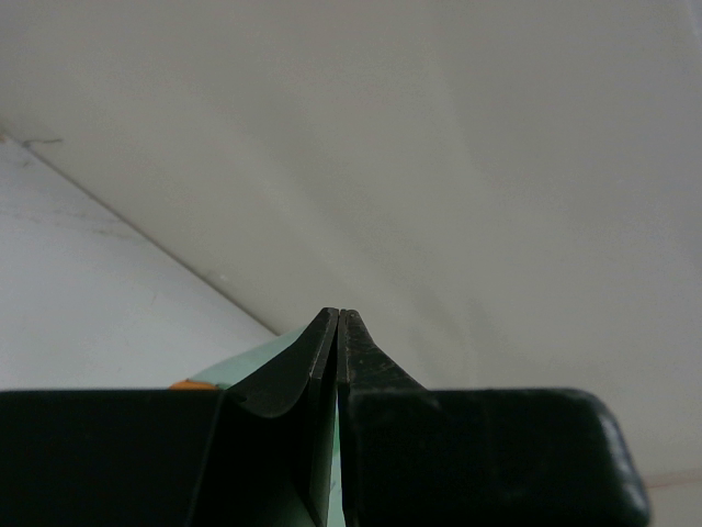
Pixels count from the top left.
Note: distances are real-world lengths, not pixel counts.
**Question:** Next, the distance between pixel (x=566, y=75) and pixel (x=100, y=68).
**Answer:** 15.9 inches

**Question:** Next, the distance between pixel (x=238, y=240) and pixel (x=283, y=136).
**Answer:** 6.3 inches

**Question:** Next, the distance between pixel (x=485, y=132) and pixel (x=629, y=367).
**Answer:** 15.5 inches

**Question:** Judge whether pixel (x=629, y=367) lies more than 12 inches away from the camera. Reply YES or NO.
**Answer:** YES

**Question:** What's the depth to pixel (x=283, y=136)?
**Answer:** 16.1 inches

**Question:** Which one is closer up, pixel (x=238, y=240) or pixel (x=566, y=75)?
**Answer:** pixel (x=566, y=75)

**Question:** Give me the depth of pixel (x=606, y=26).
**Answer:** 11.8 inches

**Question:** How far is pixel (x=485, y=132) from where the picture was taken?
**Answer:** 14.6 inches

